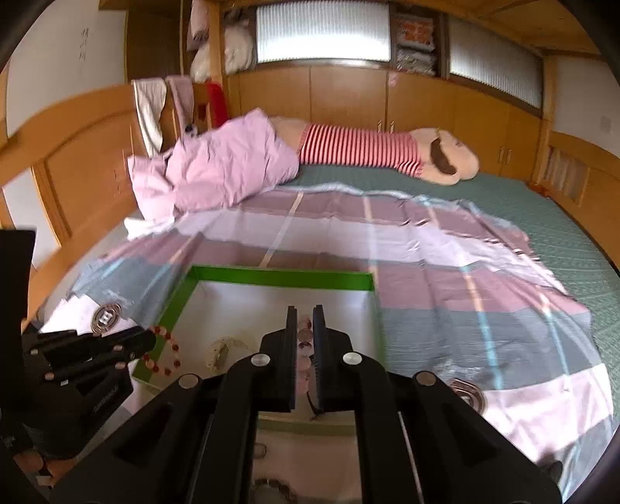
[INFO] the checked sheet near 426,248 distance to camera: 474 mm
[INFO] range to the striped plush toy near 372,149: 915 mm
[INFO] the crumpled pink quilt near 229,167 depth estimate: 651 mm
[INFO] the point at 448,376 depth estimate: 240 mm
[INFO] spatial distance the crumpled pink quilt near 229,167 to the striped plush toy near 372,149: 599 mm
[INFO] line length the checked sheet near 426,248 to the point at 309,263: 257 mm
